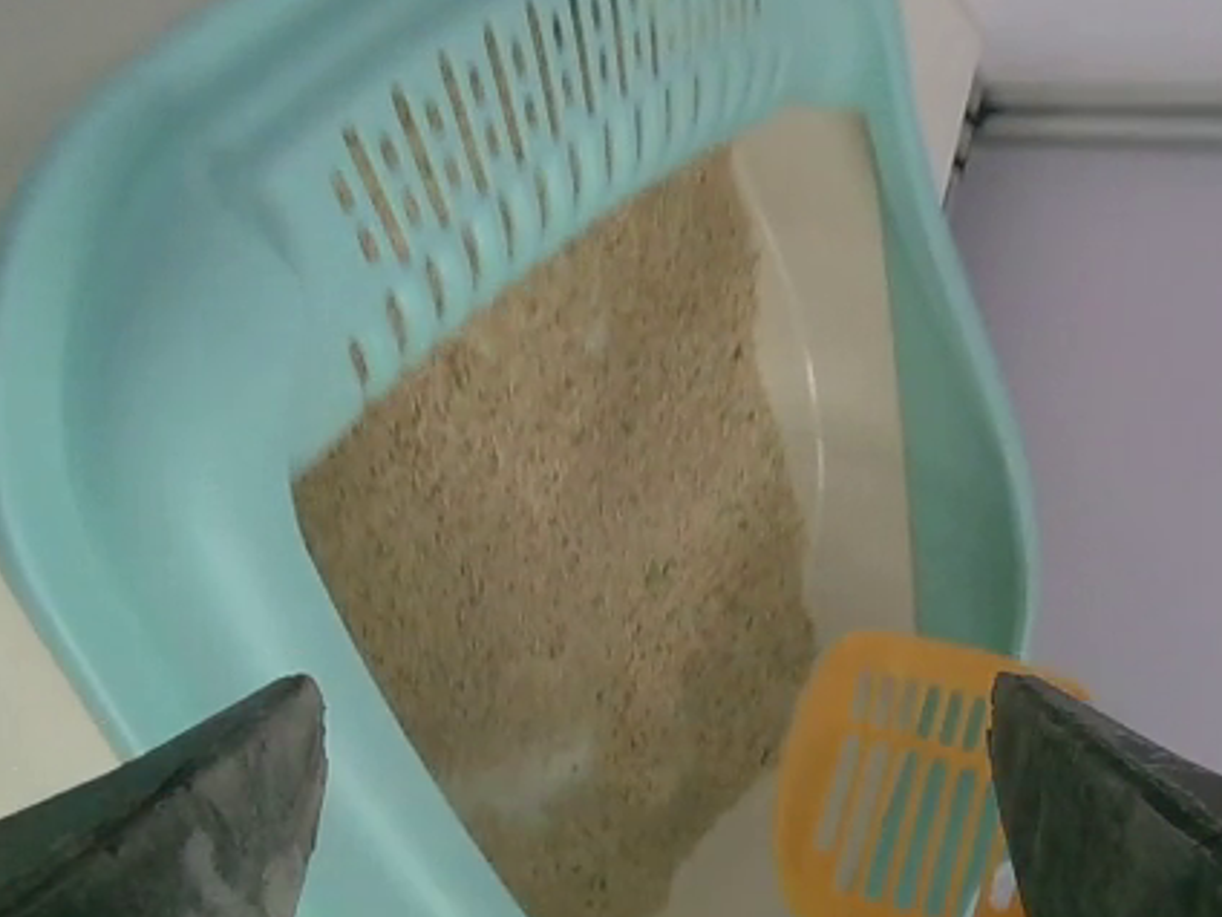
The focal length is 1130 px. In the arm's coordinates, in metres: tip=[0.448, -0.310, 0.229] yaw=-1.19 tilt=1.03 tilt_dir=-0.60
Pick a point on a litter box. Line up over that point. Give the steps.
Litter box: pixel (378, 131)
Going straight down, the gripper lands at: (168, 538)
Error right in the image ~ 0.060 m
Error up in the image ~ 0.072 m
Image right, in the arm's axes = (cos(yaw), sin(yaw)) = (cos(-1.19), sin(-1.19)) = (0.372, -0.928)
Image up, in the arm's axes = (-sin(yaw), cos(yaw)) = (0.928, 0.372)
Move = error right * image right + error up * image up = 0.060 * (0.372, -0.928) + 0.072 * (0.928, 0.372) = (0.089, -0.029) m
Target = tip + move = (0.448, -0.310) + (0.089, -0.029) = (0.537, -0.339) m
Distance to move = sqrt(0.089**2 + (-0.029)**2) = 0.094 m
Lined up to begin with (within 0.02 m)? 0.094 >= 0.02, so no
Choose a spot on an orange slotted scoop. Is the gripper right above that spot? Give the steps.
Orange slotted scoop: pixel (889, 834)
Going straight down, the gripper lands at: (168, 538)
Error right in the image ~ 0.205 m
Error up in the image ~ -0.160 m
Image right, in the arm's axes = (cos(yaw), sin(yaw)) = (cos(-1.19), sin(-1.19)) = (0.372, -0.928)
Image up, in the arm's axes = (-sin(yaw), cos(yaw)) = (0.928, 0.372)
Move = error right * image right + error up * image up = 0.205 * (0.372, -0.928) + (-0.160) * (0.928, 0.372) = (-0.072, -0.250) m
Target = tip + move = (0.448, -0.310) + (-0.072, -0.250) = (0.376, -0.560) m
Distance to move = sqrt((-0.072)**2 + (-0.250)**2) = 0.260 m
Lined up (within 0.02 m)? 0.260 >= 0.02, so no
